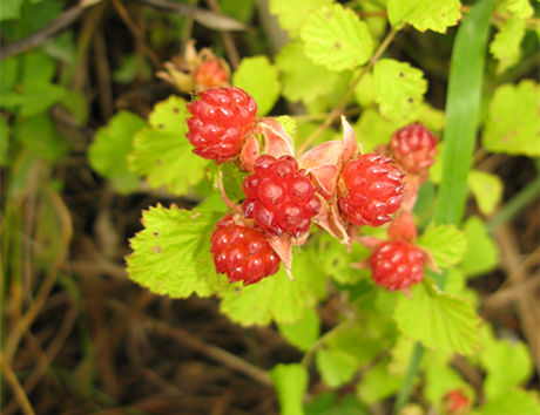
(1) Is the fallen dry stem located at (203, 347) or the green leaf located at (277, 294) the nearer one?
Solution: The green leaf is closest.
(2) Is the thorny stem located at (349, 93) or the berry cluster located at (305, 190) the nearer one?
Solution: The berry cluster is closest.
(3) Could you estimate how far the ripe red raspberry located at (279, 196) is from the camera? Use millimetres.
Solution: The ripe red raspberry located at (279, 196) sits about 116 millimetres away.
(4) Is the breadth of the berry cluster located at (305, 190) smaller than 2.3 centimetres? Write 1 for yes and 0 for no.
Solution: 0
